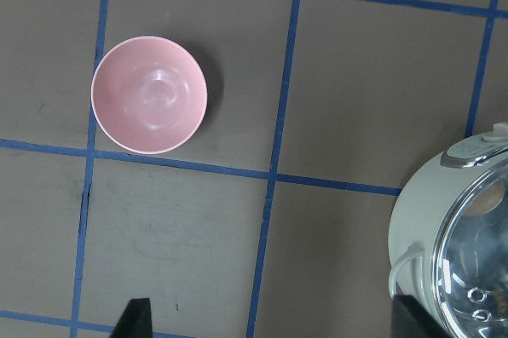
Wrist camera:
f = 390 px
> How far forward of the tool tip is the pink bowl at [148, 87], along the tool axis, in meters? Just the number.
0.356
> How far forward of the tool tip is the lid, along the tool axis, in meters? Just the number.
0.305
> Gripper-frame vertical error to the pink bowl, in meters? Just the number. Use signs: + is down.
-0.120
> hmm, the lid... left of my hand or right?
right
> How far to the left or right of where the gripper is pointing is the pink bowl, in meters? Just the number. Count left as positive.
0.126
